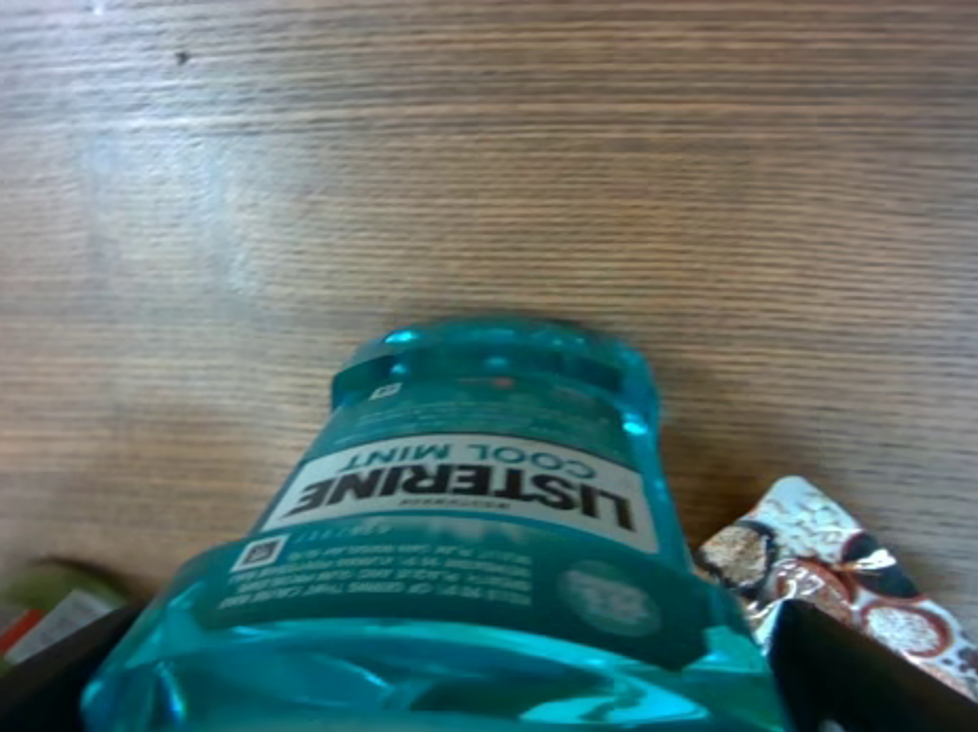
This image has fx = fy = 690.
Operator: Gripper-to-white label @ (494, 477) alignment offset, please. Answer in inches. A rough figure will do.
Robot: 0 inches right, then 1 inch up
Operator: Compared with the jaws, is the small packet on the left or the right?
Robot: right
